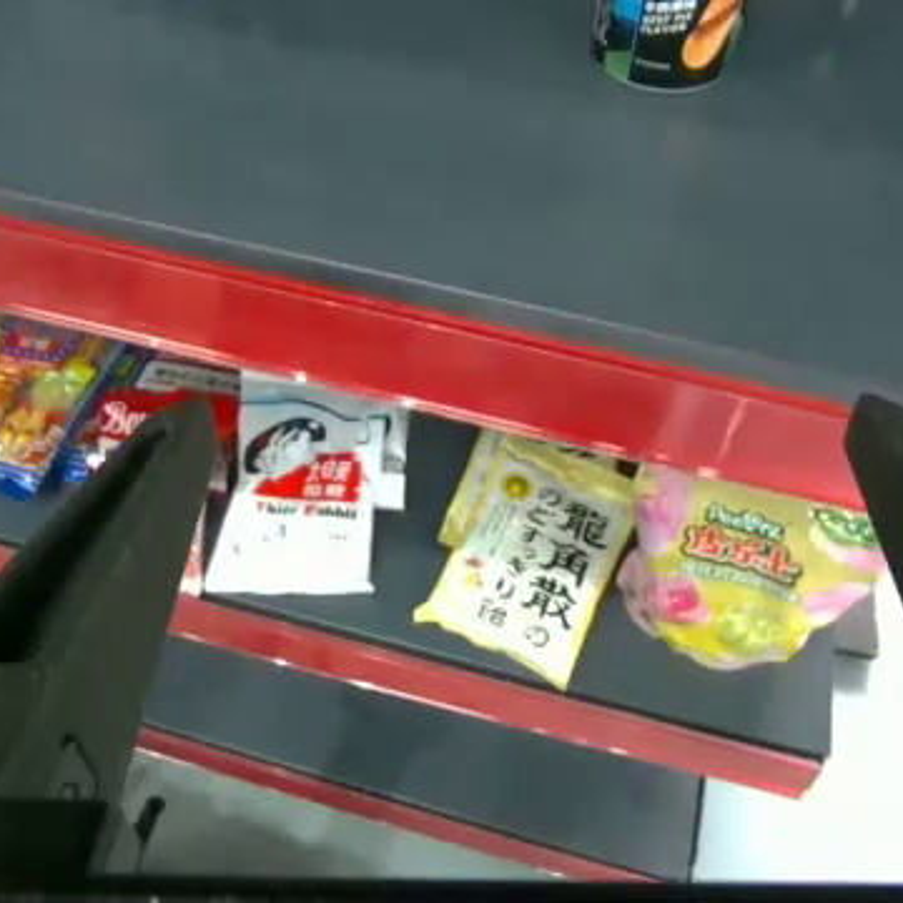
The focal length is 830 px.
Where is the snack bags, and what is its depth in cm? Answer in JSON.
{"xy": [533, 565], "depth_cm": 67.7}
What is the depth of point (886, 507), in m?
0.116
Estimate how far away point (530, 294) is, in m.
0.299
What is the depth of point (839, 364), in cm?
28.6
